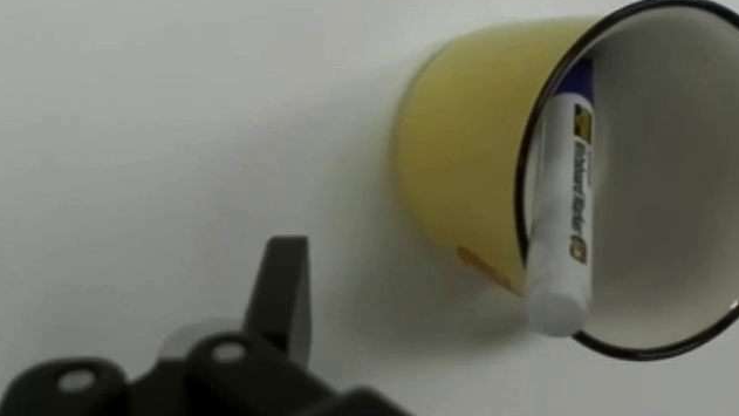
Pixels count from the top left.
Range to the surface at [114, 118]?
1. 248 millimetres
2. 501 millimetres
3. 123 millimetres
1

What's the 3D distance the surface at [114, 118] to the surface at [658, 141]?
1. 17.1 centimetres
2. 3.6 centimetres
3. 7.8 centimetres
1

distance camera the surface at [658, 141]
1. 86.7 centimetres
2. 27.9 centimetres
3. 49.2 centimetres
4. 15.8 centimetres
2

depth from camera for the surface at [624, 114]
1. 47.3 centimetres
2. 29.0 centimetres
2

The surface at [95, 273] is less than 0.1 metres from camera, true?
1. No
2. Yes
1

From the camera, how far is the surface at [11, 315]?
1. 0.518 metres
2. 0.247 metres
2

